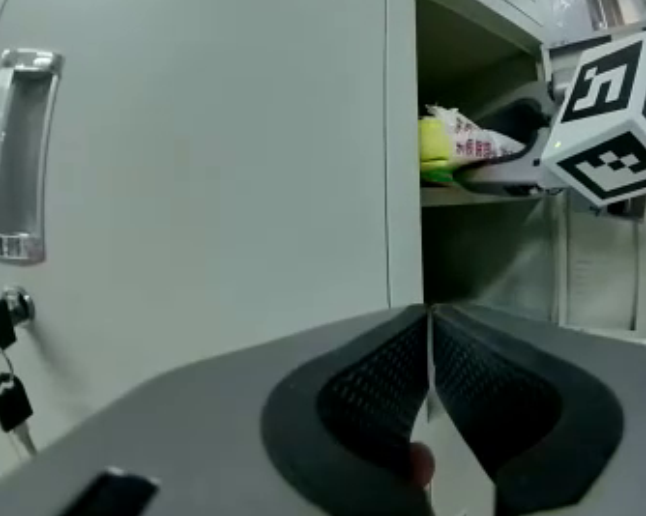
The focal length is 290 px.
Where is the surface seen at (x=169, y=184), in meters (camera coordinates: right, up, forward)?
(-0.083, 0.034, 0.155)

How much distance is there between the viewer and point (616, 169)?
0.337ft

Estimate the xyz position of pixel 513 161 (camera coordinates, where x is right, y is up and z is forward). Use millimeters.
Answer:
(144, 69, 182)

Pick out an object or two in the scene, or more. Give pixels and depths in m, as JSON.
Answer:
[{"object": "bag", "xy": [455, 142], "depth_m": 0.196}]

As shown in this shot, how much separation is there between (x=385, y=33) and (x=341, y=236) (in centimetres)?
15.8

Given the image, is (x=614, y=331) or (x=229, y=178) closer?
(x=229, y=178)

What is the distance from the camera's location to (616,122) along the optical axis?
0.082 m

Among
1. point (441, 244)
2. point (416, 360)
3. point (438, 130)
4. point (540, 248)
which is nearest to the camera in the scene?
point (416, 360)

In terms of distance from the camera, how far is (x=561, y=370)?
0.189 ft

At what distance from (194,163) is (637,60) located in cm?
25.1

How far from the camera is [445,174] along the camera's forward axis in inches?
8.75

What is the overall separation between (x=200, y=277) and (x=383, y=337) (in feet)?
0.379

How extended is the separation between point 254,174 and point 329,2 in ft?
0.431

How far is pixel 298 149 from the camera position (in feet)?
0.570

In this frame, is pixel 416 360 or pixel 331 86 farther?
pixel 331 86

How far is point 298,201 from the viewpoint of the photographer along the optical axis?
180 mm

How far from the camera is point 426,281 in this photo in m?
0.646

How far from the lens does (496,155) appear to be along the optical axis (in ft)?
0.671
